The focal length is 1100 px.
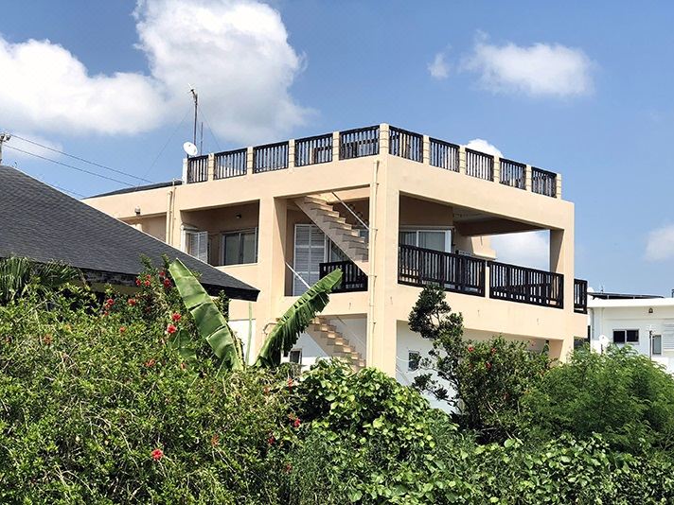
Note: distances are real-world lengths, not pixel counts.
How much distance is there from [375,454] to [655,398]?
5030mm

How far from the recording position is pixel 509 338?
29.8 meters

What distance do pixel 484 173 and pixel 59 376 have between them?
2064 centimetres

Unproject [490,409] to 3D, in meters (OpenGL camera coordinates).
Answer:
(2.57, -2.62, -18.39)

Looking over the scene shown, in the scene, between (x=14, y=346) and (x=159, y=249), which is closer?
(x=14, y=346)

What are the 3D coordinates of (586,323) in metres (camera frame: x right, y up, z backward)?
(7.08, -2.03, -31.16)

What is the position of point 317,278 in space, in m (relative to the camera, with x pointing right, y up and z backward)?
(-0.50, -0.67, -28.33)

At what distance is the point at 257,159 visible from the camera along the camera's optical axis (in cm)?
2846

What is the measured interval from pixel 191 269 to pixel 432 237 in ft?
36.8

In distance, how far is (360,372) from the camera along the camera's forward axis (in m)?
13.0

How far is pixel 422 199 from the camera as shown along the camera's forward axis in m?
27.1

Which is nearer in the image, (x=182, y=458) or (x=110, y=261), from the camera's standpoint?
(x=182, y=458)

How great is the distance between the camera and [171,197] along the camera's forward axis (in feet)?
99.2

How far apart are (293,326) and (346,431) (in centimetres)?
215

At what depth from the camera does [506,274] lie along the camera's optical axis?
2907 centimetres

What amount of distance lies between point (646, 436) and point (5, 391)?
362 inches

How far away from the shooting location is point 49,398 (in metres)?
9.01

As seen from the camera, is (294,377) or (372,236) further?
(372,236)

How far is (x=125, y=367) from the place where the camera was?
32.3 ft

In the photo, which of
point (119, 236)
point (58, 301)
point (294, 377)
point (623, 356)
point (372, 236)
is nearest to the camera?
point (58, 301)

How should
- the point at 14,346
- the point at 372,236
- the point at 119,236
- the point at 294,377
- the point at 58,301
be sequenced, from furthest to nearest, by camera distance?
the point at 372,236
the point at 119,236
the point at 294,377
the point at 58,301
the point at 14,346

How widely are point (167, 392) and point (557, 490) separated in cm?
540

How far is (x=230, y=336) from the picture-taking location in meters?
13.5
